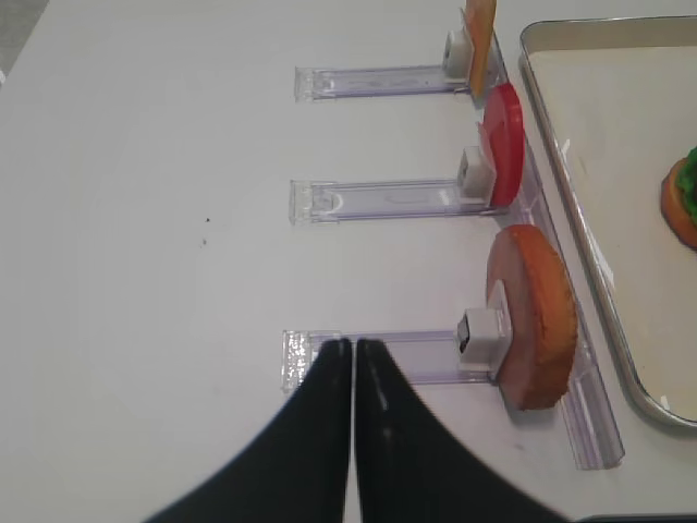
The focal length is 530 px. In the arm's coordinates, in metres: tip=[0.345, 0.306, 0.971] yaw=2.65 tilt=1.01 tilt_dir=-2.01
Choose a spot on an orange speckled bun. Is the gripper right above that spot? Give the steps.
Orange speckled bun: pixel (534, 316)
Spot straight below the gripper: (378, 515)
Error right in the picture ≈ 0.079 m
Error up in the picture ≈ 0.069 m
Picture right, in the arm's axes = (cos(yaw), sin(yaw)) = (cos(2.65), sin(2.65)) = (-0.882, 0.472)
Picture up, in the arm's axes = (-sin(yaw), cos(yaw)) = (-0.472, -0.882)
Move = error right × picture right + error up × picture up = 0.079 × (-0.882, 0.472) + 0.069 × (-0.472, -0.882) = (-0.102, -0.024) m
Target = tip + move = (0.345, 0.306) + (-0.102, -0.024) = (0.243, 0.282) m
Distance to move = √((-0.102)² + (-0.024)²) = 0.105 m
Lined up (within 0.02 m)? 0.105 ≥ 0.02, so no
